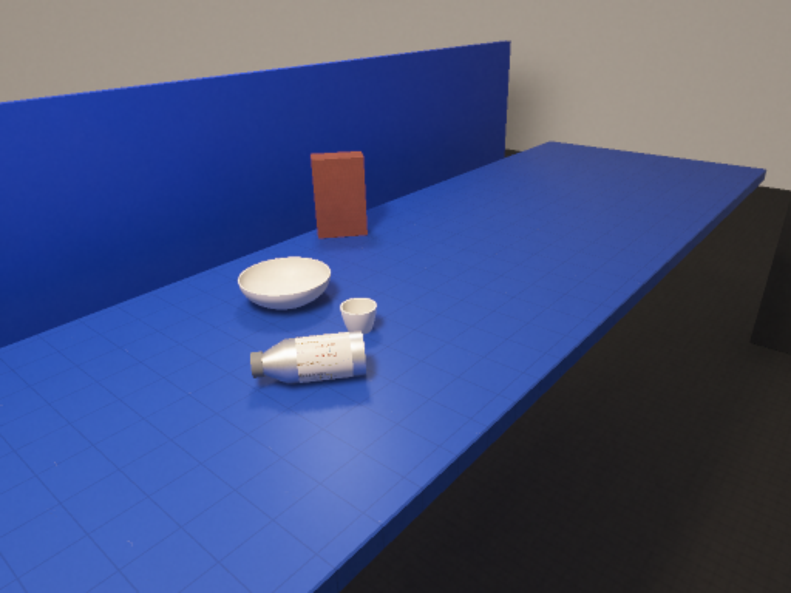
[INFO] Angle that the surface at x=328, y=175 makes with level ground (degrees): 90
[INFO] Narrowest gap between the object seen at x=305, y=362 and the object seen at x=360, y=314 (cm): 5.5
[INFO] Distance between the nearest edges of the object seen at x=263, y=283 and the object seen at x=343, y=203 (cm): 18.8
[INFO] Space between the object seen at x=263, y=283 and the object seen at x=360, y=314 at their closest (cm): 5.6
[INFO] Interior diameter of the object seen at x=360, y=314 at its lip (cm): 4.5
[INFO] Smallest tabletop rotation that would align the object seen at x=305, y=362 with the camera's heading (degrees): 81
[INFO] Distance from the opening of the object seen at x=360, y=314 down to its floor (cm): 2.9
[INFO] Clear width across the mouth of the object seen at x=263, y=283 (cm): 13.2
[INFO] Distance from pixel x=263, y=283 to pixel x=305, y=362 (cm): 28.5
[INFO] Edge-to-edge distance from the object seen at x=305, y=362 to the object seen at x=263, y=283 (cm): 12.2
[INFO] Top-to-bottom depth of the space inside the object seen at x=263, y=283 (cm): 3.7
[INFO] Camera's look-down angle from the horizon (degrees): 27
